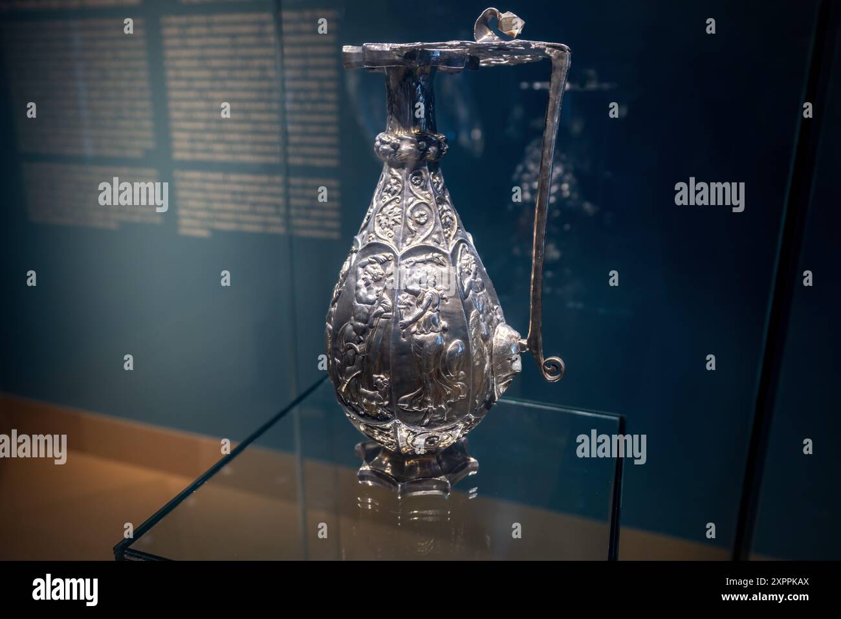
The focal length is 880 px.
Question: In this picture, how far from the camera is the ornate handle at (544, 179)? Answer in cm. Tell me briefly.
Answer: 79.3 cm.

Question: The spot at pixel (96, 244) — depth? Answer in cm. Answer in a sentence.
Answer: It's roughly 118.7 cm from the lens.

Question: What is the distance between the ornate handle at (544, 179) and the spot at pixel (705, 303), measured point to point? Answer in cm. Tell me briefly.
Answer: 29.6 cm

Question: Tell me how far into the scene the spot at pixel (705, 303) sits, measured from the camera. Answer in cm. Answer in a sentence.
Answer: The camera is 97.8 cm from the spot at pixel (705, 303).

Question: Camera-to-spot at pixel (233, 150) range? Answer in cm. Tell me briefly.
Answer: 110.8 cm or so.

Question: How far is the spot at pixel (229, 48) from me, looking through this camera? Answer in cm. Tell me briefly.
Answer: Close to 106.2 cm.

